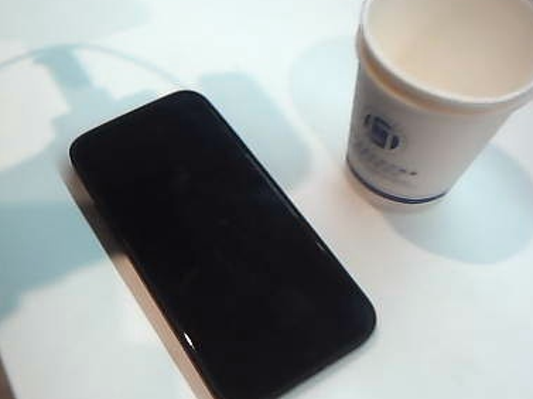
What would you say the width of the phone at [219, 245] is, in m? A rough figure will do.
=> Approx. 0.09 metres
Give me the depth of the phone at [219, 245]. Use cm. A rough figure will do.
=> Approx. 30 centimetres
